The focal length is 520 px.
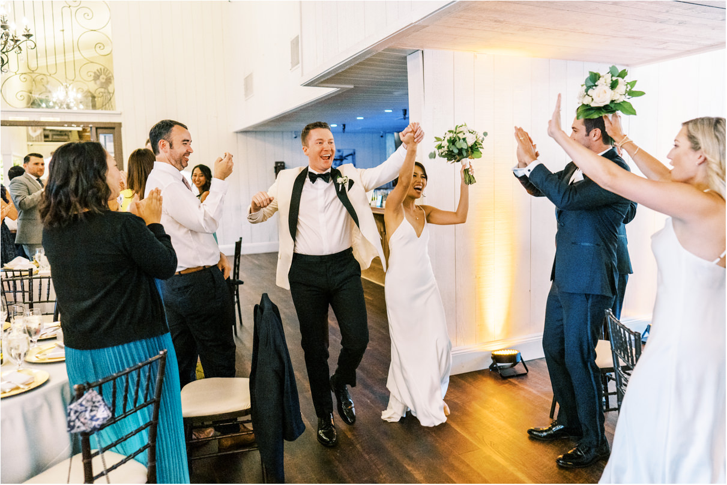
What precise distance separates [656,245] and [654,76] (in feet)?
11.0

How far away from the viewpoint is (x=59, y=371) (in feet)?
7.51

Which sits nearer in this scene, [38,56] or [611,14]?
[611,14]

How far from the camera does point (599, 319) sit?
292 cm

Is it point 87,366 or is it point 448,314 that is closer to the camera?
point 87,366

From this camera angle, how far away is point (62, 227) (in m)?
1.99

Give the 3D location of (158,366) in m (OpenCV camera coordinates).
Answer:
(-0.79, 0.48, 2.00)

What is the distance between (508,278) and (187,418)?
9.66ft

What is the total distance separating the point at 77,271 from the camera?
2.01m

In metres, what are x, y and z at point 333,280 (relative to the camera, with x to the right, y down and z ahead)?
(-0.19, 0.24, 3.26)

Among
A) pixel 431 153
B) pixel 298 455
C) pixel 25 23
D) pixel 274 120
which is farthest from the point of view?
pixel 274 120

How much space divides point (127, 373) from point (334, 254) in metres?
1.62

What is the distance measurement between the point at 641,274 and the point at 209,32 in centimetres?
998

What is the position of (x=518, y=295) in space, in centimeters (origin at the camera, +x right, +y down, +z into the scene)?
(136, 47, 455)

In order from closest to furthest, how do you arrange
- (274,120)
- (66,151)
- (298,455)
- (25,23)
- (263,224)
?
(66,151) < (298,455) < (25,23) < (274,120) < (263,224)

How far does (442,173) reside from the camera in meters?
4.17

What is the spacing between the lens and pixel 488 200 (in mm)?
4352

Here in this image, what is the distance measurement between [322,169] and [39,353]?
1818 millimetres

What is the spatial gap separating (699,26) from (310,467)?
373cm

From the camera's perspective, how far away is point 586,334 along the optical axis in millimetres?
2887

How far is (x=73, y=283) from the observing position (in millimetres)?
2025

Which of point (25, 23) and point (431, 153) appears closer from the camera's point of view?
point (431, 153)

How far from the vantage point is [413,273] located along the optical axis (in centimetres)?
346
